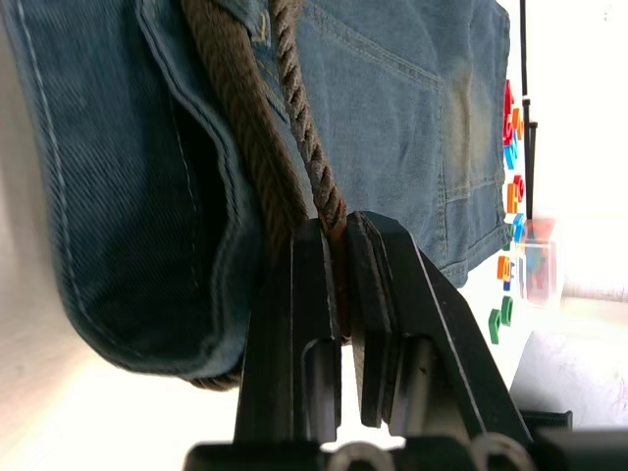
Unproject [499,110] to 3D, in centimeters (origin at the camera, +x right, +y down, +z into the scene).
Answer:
(22.6, -14.5, 47.0)

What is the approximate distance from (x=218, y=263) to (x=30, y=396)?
2.29 inches

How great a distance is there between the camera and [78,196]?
98 mm

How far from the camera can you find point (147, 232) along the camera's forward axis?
11.1 cm

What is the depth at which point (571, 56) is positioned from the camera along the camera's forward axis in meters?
0.574

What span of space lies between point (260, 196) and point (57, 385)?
7.4cm

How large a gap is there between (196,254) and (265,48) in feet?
0.225

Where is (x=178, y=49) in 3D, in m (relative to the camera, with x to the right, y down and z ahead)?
(-0.039, -0.051, 0.109)

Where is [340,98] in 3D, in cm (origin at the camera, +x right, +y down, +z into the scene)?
(1.3, -6.8, 20.0)

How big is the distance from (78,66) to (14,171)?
0.030 m

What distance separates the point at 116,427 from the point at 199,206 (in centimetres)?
7.1

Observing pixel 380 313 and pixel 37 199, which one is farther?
pixel 37 199

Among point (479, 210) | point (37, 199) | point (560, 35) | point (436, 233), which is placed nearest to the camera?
point (37, 199)

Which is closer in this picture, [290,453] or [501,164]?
[290,453]

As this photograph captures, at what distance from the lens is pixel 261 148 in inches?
4.18

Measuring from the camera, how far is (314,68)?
17.7 centimetres

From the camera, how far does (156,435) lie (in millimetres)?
124

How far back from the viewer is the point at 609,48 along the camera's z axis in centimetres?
54.8

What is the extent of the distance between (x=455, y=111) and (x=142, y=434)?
1.037ft

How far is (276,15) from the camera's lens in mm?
100

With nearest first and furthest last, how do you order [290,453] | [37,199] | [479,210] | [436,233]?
[290,453] < [37,199] < [436,233] < [479,210]

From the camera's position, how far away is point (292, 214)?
10.4cm

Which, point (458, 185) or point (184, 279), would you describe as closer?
point (184, 279)
